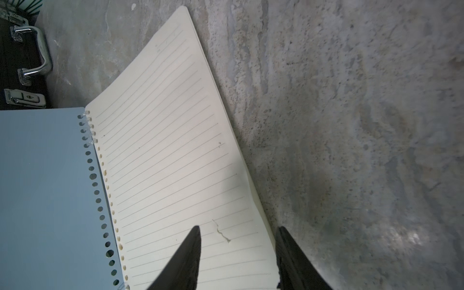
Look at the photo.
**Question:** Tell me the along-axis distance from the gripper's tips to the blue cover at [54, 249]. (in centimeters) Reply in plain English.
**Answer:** Along the tool axis, the blue cover at [54, 249] sits beyond the tool tip by 4 centimeters.

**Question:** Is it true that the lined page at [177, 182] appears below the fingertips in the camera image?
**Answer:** No.

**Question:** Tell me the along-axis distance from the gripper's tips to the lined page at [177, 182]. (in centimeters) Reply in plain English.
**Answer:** Along the tool axis, the lined page at [177, 182] sits beyond the tool tip by 6 centimeters.

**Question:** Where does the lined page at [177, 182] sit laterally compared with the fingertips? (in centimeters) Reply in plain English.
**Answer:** Relative to the jaws, the side-to-side position of the lined page at [177, 182] is 6 centimeters left.

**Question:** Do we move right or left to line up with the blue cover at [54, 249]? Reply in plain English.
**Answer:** To line up with the blue cover at [54, 249], the gripper must shift left.

